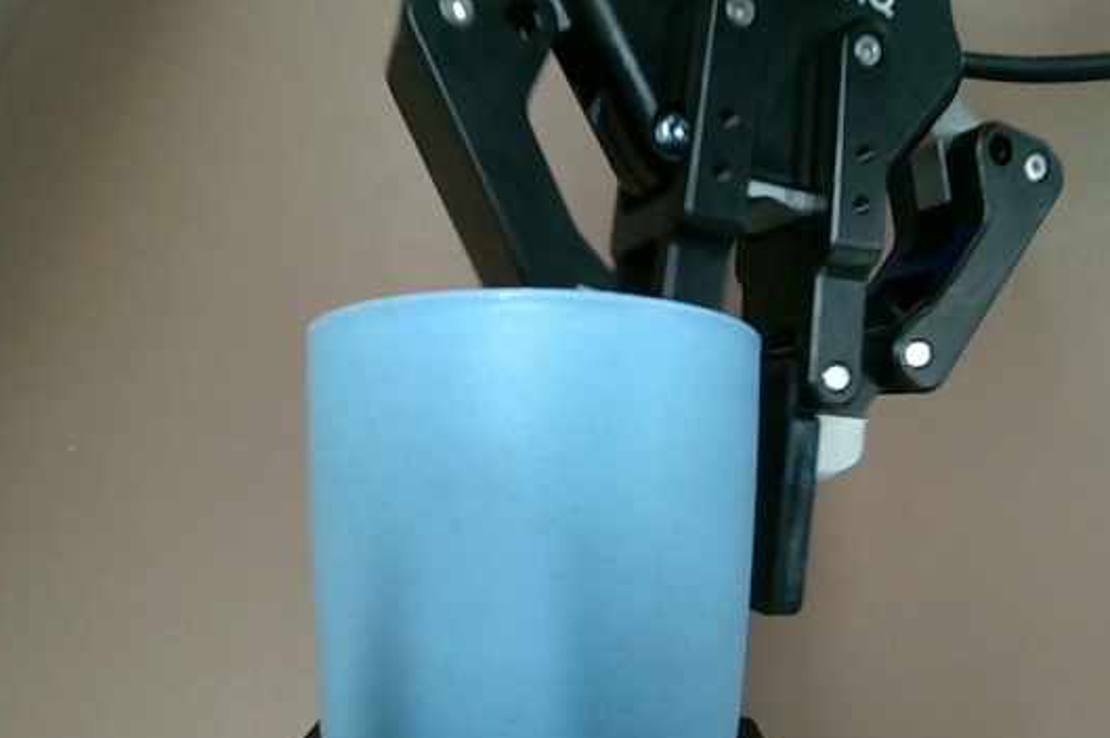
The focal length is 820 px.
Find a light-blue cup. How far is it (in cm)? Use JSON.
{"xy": [534, 456], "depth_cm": 8.9}
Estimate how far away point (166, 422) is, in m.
0.45
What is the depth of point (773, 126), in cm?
13.5
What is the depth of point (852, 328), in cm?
14.1
